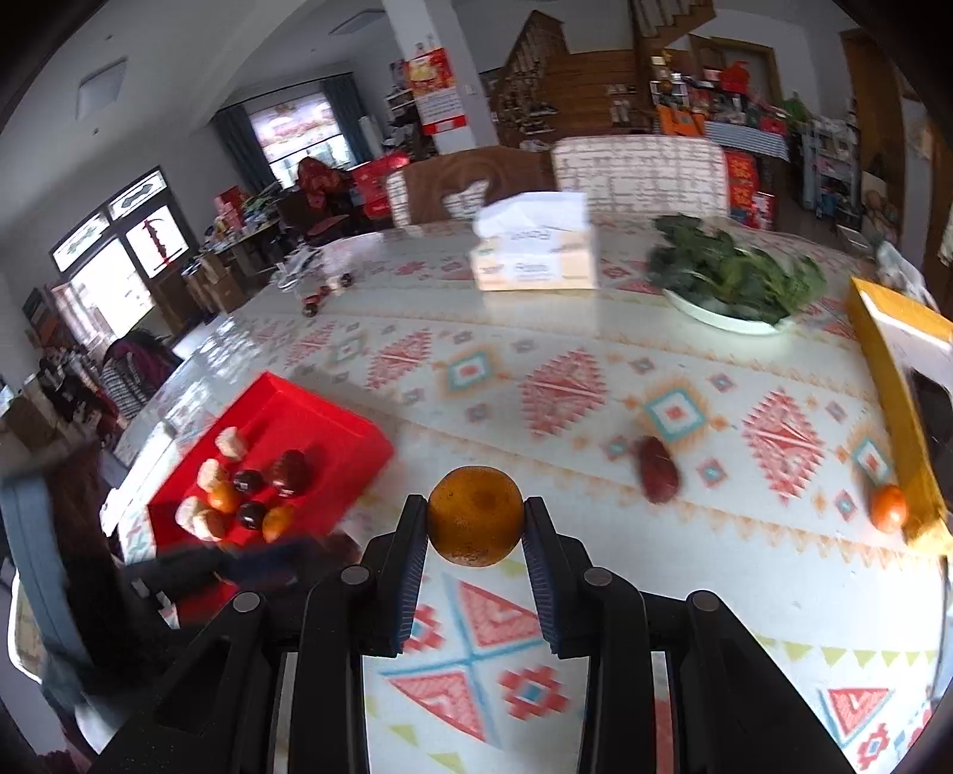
the small orange at pixel column 475, row 511 width estimate: 1.2 inches
farther target (the red tray, the small orange at pixel column 475, row 511): the red tray
the tissue box at pixel column 564, row 267 camera distance: 14.4 inches
